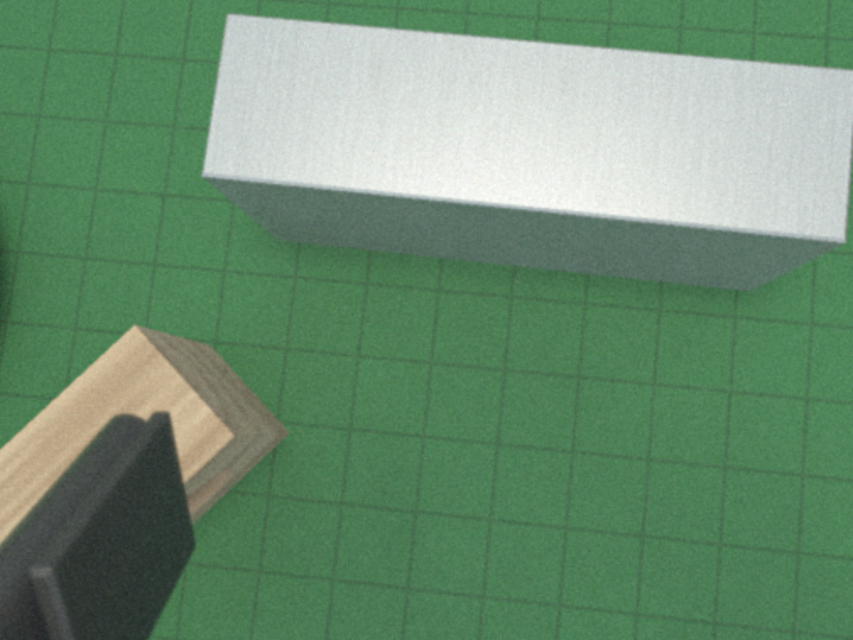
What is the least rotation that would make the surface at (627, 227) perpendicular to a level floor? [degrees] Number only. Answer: 1
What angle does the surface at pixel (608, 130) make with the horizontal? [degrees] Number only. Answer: 0
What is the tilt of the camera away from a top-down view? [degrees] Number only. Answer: 9
